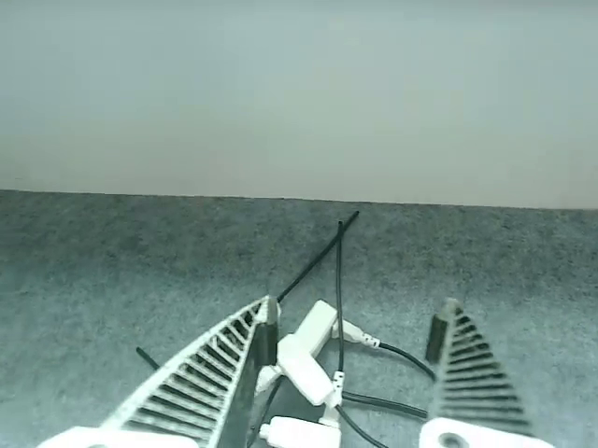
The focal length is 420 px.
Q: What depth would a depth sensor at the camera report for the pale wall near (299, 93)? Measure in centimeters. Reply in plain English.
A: Roughly 33.6 cm from the viewpoint.
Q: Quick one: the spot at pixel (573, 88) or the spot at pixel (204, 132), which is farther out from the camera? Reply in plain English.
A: The spot at pixel (204, 132) lies farther out.
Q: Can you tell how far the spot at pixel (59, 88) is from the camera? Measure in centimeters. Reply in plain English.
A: Depth: 34.3 cm.
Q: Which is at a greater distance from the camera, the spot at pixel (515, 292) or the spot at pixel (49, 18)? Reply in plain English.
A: The spot at pixel (515, 292) sits farther back.
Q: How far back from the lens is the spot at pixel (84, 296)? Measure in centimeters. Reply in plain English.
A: Its depth is about 38.1 cm.
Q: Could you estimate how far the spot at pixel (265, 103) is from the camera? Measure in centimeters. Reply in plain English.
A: About 34.5 cm from the camera.
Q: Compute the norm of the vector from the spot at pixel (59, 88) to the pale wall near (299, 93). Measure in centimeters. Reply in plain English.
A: It's about 19.5 cm.
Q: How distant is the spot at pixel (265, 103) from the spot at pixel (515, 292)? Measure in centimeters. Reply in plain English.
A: That's roughly 27.3 cm.
